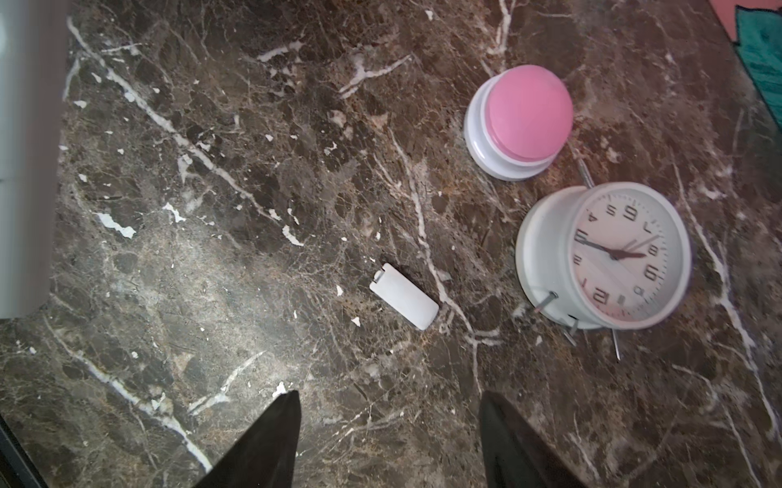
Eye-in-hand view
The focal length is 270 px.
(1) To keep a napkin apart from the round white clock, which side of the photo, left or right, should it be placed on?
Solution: Left
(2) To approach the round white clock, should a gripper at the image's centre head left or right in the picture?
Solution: Right
